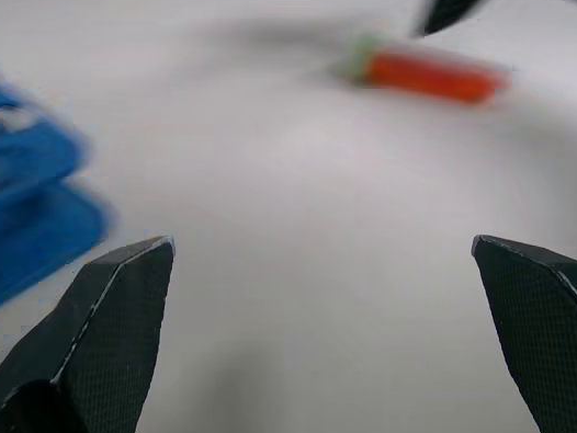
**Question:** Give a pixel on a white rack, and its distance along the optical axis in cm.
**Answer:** I can't tell, because I don't see any white rack.

**Question:** Give the pixel coordinates of the red tube.
**Answer:** (433, 72)

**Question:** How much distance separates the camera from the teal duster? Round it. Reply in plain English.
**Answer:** I can't answer that: there isn't a teal duster in the photo.

**Question:** Quick one: depth of the blue rack? Round it. Reply in plain English.
**Answer:** Its depth is about 15 cm.

**Question:** Work out whether pixel (404, 93) or pixel (1, 137) is the more distant one. Reply in plain English.
**Answer:** That's pixel (404, 93).

**Question:** What's the distance between pixel (553, 328) and pixel (79, 318)? Round it. Reply in plain English.
**Answer:** Roughly 7 cm in a straight line.

